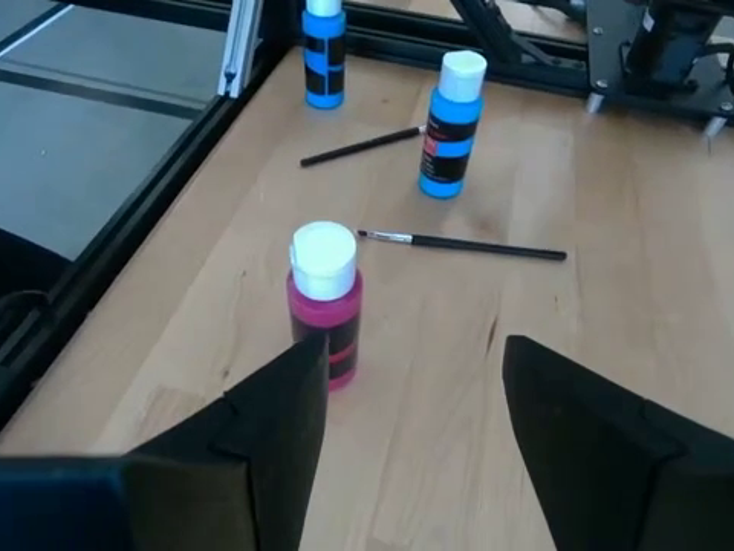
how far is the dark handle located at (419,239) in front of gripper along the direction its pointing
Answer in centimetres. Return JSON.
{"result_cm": 22.8}
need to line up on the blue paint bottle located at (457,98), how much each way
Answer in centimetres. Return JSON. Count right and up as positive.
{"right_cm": 4.0, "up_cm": 4.8}
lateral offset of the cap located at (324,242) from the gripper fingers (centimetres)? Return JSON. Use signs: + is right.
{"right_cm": -3.1}
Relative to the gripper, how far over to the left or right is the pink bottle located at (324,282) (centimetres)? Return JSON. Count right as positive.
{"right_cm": -3.1}
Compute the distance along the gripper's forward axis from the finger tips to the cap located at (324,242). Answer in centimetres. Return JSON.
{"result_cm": 9.7}
